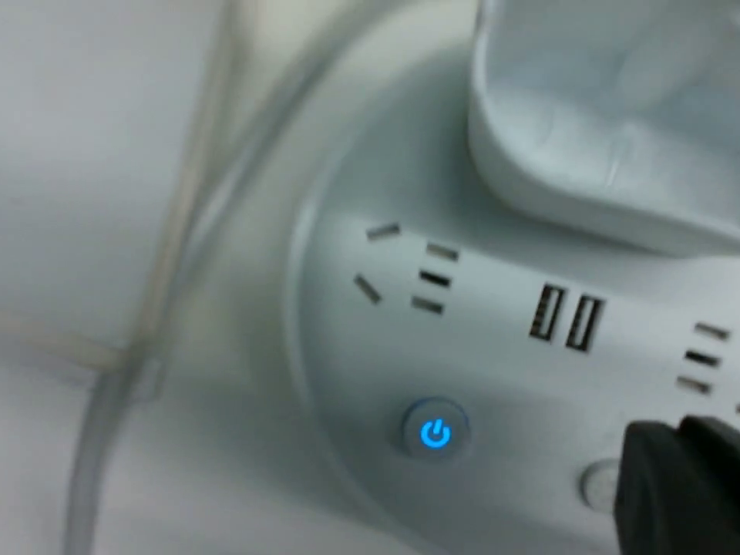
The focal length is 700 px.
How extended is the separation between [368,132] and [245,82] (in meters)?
0.038

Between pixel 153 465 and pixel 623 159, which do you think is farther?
pixel 153 465

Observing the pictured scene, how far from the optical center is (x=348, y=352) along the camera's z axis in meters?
0.176

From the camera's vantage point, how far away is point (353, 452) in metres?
0.180

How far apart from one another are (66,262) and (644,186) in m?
0.141

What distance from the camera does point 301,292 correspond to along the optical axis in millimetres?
179

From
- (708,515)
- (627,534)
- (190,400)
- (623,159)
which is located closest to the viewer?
(708,515)

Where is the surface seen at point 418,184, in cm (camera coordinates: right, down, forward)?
(1.2, -2.3, 17.1)

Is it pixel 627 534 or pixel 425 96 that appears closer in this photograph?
pixel 627 534

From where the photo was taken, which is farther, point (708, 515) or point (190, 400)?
point (190, 400)

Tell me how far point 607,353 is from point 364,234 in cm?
6.6

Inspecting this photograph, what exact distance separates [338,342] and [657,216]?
3.35 inches

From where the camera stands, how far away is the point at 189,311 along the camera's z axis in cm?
20.0

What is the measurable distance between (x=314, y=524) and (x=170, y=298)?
77 millimetres

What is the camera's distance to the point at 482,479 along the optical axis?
176 mm

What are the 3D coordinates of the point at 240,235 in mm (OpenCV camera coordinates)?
(-36, -12, 196)

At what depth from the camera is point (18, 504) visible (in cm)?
21.2

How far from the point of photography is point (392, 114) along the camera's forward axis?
0.572 feet

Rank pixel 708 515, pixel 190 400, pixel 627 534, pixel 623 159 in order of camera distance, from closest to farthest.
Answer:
1. pixel 708 515
2. pixel 627 534
3. pixel 623 159
4. pixel 190 400

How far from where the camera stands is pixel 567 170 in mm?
168

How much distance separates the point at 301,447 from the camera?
201 mm

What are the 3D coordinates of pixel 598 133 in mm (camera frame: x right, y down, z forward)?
(55, -35, 168)
